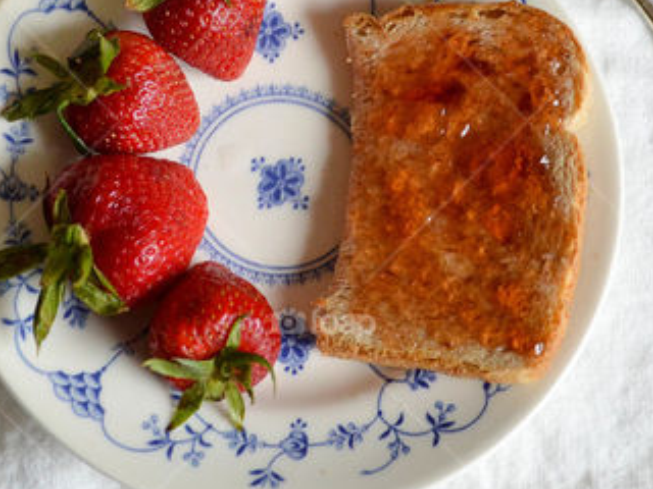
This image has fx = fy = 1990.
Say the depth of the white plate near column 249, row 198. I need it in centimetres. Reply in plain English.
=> Relative to the camera, the white plate near column 249, row 198 sits at a depth of 57.1 centimetres.
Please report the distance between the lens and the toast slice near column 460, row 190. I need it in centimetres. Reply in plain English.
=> Along the camera's viewing axis, the toast slice near column 460, row 190 is 56.0 centimetres out.
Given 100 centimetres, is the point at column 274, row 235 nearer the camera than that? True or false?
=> true
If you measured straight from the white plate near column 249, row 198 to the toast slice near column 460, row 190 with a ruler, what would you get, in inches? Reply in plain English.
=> The 3D distance between the white plate near column 249, row 198 and the toast slice near column 460, row 190 comes to 2.4 inches.
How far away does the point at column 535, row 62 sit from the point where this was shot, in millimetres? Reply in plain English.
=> The point at column 535, row 62 lies at roughly 563 millimetres from the camera.
